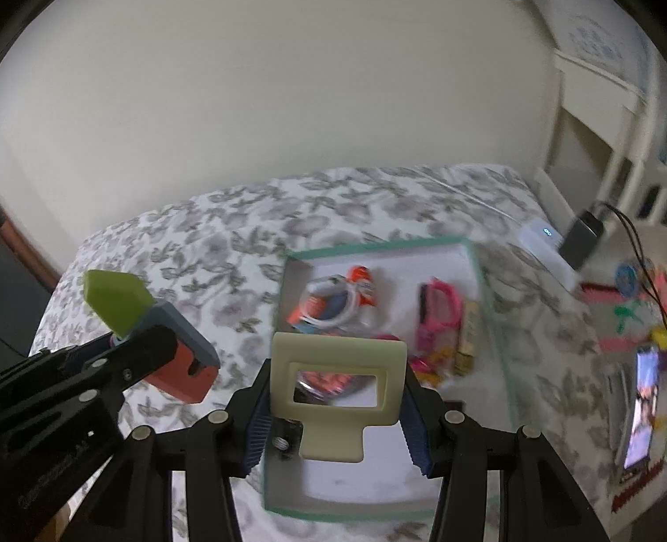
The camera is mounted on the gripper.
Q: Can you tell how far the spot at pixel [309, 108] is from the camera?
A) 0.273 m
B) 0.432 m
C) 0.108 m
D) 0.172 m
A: B)
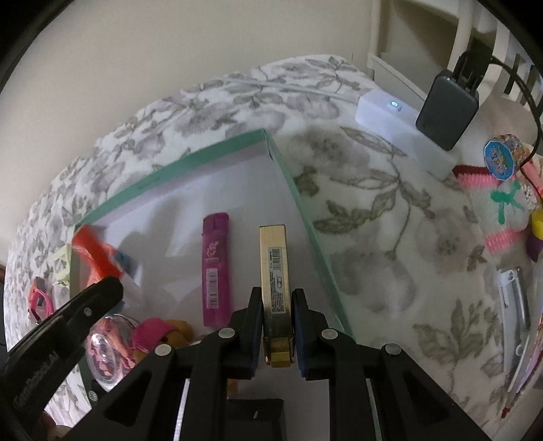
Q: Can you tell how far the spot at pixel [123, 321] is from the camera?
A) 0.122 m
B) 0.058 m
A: A)
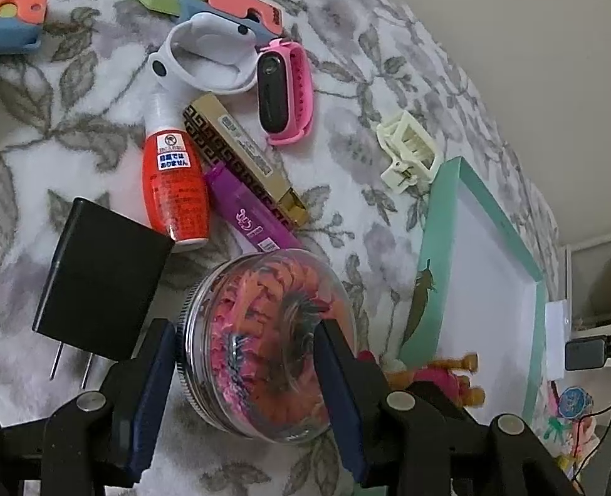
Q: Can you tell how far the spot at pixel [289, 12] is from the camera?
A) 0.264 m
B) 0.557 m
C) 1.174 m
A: A)
